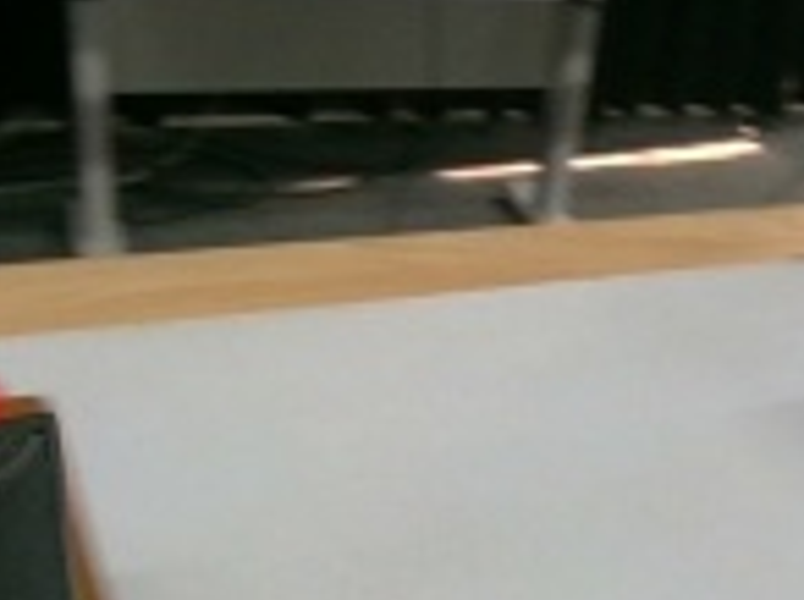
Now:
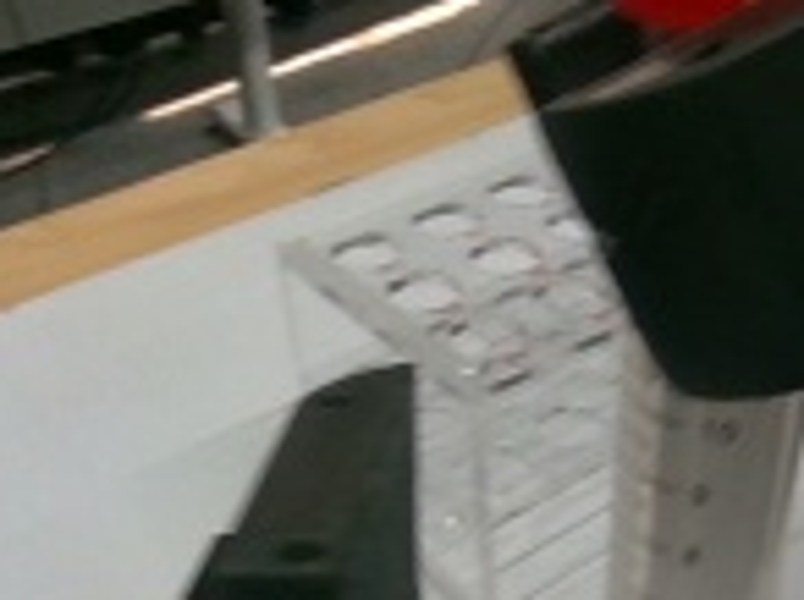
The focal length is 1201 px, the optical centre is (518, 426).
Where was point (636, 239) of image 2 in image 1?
moved
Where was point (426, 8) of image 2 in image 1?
[705, 144]
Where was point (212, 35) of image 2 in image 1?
[508, 120]
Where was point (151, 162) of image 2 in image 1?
[442, 216]
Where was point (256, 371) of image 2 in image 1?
out of view
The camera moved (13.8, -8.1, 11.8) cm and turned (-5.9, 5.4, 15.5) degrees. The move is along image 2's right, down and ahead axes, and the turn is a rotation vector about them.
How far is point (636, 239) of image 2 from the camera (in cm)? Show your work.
Same point in image 1: it moved, so can't triangulate
Depth by eye ≈ 7.7 cm
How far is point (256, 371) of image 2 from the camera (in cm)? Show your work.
Same point in image 1: out of view, so can't triangulate
Depth by eye ≈ 37.7 cm
